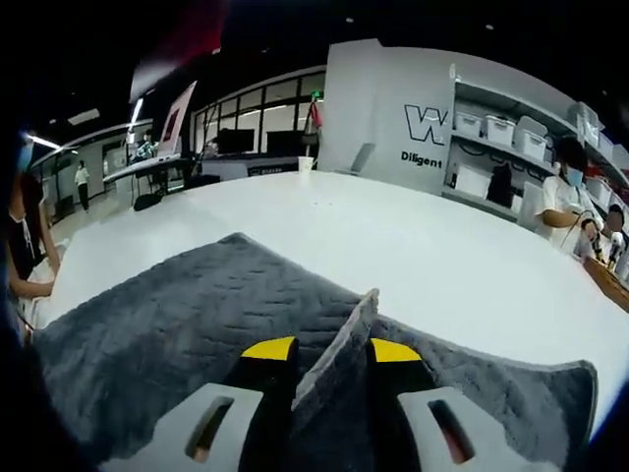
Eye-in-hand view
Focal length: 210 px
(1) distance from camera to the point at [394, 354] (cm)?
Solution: 8.4
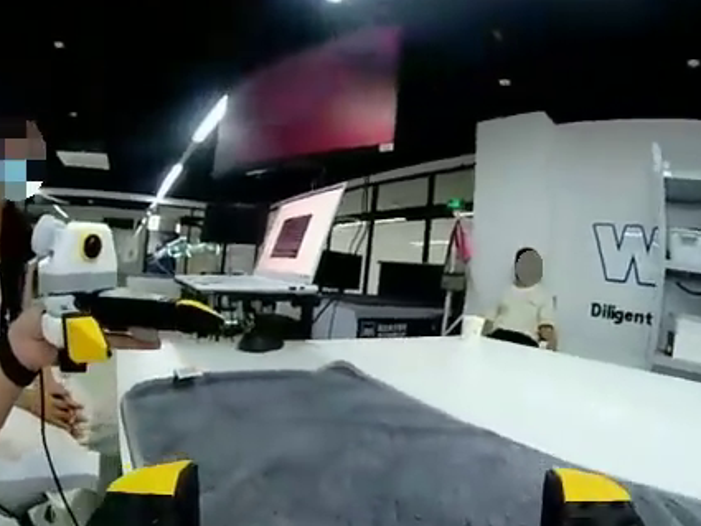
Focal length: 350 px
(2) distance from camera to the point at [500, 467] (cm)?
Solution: 24.1
